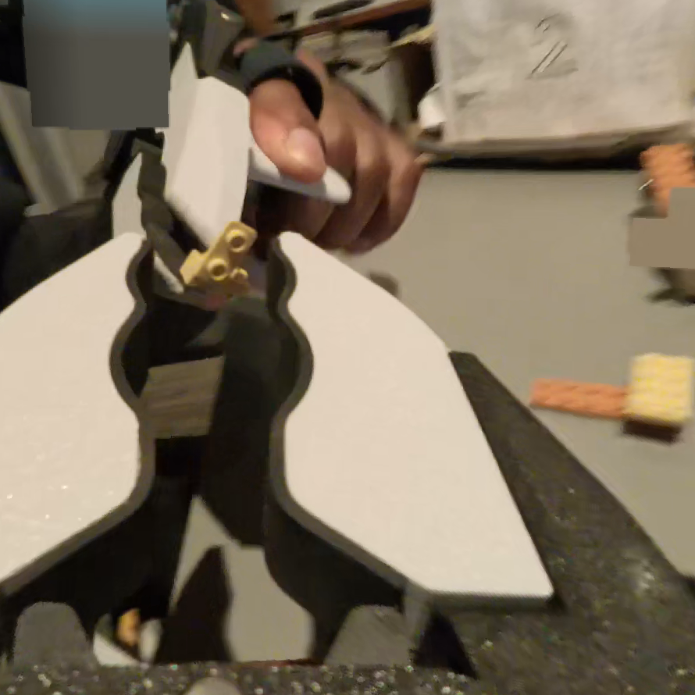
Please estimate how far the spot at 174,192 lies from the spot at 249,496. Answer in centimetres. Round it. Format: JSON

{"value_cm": 13}

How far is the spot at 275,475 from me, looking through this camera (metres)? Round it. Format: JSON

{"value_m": 0.08}

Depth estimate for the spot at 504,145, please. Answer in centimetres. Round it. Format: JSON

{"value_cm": 45}

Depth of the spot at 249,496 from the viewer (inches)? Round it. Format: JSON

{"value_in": 10}

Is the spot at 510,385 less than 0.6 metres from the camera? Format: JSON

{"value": true}

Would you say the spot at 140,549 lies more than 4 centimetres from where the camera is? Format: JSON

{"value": true}

